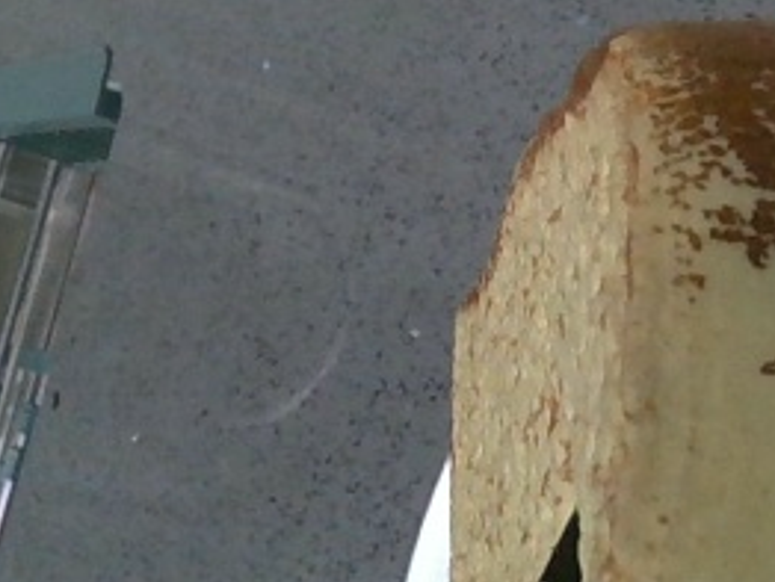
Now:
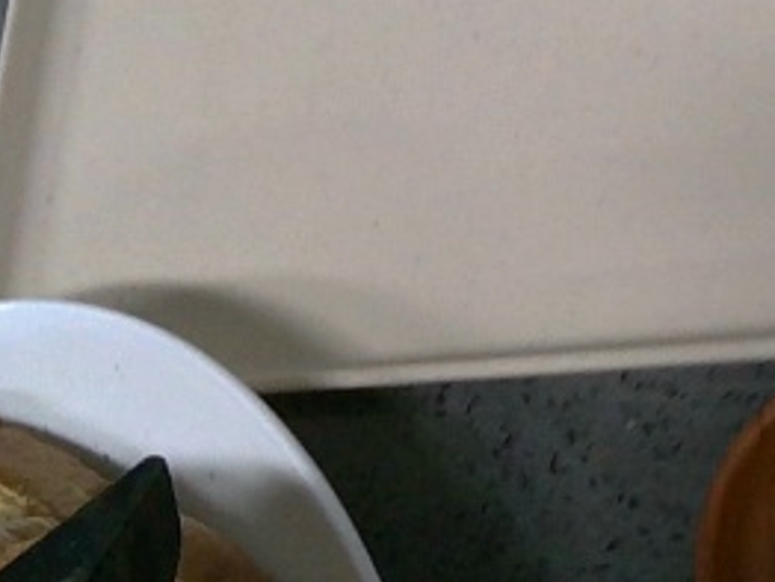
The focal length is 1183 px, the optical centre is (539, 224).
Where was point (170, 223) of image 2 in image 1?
out of view
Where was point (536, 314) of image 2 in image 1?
out of view
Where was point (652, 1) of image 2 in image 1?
out of view
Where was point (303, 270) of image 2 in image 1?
out of view
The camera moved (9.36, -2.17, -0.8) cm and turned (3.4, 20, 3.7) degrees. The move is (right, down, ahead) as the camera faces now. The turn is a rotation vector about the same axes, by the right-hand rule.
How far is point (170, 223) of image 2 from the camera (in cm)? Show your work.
Match in image 1: out of view, so can't triangulate
Depth: about 27.1 cm
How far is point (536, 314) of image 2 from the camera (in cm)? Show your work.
Match in image 1: out of view, so can't triangulate
Depth: about 22.1 cm
